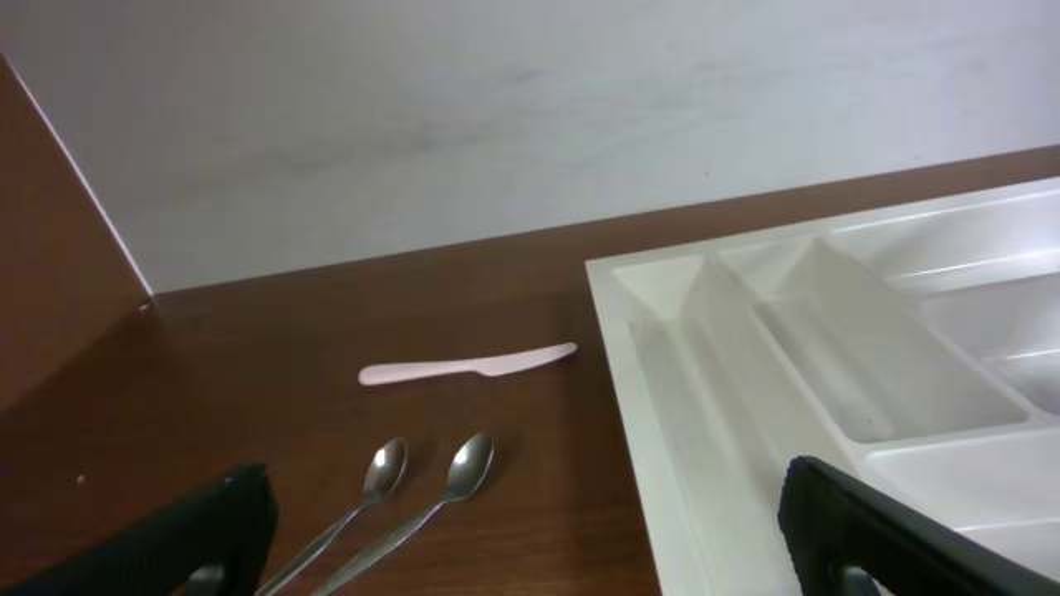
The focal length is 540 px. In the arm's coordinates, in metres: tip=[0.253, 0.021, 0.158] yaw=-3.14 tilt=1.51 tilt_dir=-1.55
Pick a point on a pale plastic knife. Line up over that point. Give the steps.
Pale plastic knife: at (502, 365)
Where the gripper would land: below the picture
Offset right in the picture ≈ -0.053 m
Offset up in the picture ≈ 0.266 m
Picture right, in the arm's axes = (cos(yaw), sin(yaw)) = (cos(-3.14), sin(-3.14)) = (-1.000, -0.002)
Picture up, in the arm's axes = (-sin(yaw), cos(yaw)) = (0.002, -1.000)
Move = offset right × picture right + offset up × picture up = -0.053 × (-1.000, -0.002) + 0.266 × (0.002, -1.000) = (0.054, -0.266) m
New position = tip + move = (0.253, 0.021) + (0.054, -0.266) = (0.307, -0.245) m
Length of the move = √(0.054² + (-0.266)²) = 0.271 m
Already lined up (within 0.02 m)? 0.271 ≥ 0.02, so no
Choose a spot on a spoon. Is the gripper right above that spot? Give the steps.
Spoon: at (469, 466)
Where the gripper would land: below the picture
Offset right in the picture ≈ -0.065 m
Offset up in the picture ≈ 0.158 m
Picture right, in the arm's axes = (cos(yaw), sin(yaw)) = (cos(-3.14), sin(-3.14)) = (-1.000, -0.002)
Picture up, in the arm's axes = (-sin(yaw), cos(yaw)) = (0.002, -1.000)
Move = offset right × picture right + offset up × picture up = -0.065 × (-1.000, -0.002) + 0.158 × (0.002, -1.000) = (0.065, -0.158) m
New position = tip + move = (0.253, 0.021) + (0.065, -0.158) = (0.318, -0.137) m
Length of the move = √(0.065² + (-0.158)²) = 0.171 m
Lined up (within 0.02 m)? 0.171 ≥ 0.02, so no
